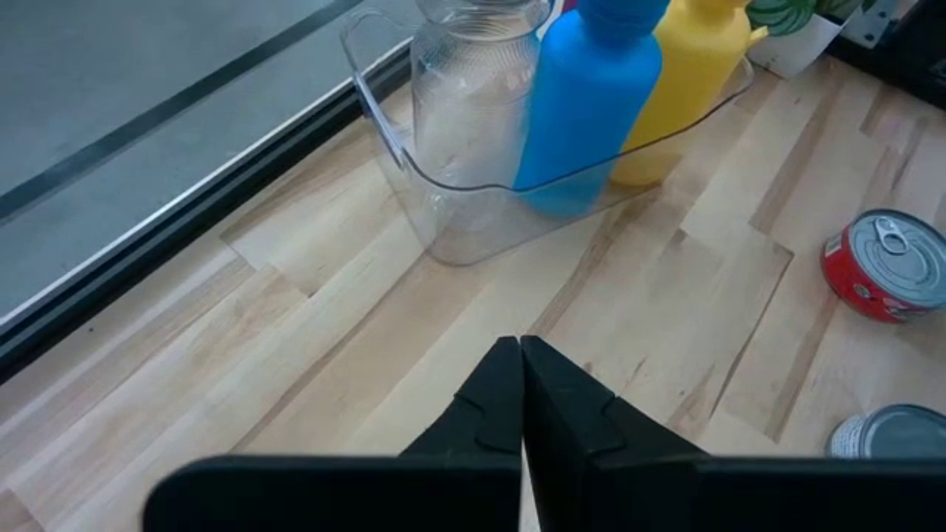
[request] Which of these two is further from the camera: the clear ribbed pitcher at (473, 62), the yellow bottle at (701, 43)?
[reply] The yellow bottle.
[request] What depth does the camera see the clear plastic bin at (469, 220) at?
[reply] Approx. 372 mm.
